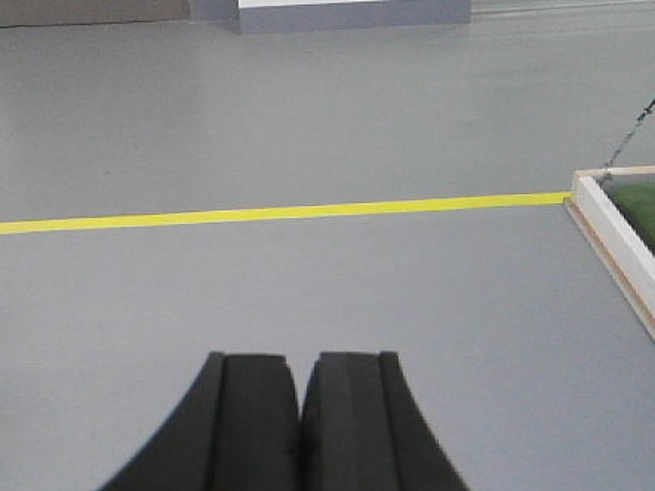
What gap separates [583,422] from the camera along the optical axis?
1263 millimetres

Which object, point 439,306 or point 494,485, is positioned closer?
point 494,485

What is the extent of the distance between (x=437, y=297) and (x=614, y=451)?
467 millimetres

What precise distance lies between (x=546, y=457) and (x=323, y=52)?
6.525ft

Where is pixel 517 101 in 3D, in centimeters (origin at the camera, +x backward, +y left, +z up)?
(-236.2, -61.1, 46.3)

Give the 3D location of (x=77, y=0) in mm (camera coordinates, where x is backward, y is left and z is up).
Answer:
(-3213, 1117, 1094)

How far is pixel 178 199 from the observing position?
1.948 meters

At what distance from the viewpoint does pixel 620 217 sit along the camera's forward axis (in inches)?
63.02

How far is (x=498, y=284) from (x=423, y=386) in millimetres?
352

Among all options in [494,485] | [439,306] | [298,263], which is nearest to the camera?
[494,485]

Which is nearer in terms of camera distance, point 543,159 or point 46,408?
point 46,408

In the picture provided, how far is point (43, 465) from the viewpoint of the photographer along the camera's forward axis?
1.243 m

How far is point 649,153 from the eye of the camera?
6.780 ft

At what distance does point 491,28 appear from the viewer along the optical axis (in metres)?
2.941

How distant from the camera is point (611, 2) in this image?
3.102 metres

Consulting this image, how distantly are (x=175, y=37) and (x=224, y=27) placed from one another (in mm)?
221

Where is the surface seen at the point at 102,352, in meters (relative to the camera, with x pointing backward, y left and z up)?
(-1.464, 0.450, -0.214)

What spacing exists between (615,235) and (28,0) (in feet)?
9.037

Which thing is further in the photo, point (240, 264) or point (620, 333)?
point (240, 264)

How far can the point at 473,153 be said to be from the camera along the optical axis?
209.3 centimetres

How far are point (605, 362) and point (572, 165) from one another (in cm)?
78.5

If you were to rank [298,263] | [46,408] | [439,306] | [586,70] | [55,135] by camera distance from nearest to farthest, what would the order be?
[46,408] → [439,306] → [298,263] → [55,135] → [586,70]

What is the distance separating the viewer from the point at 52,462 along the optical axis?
1245 millimetres
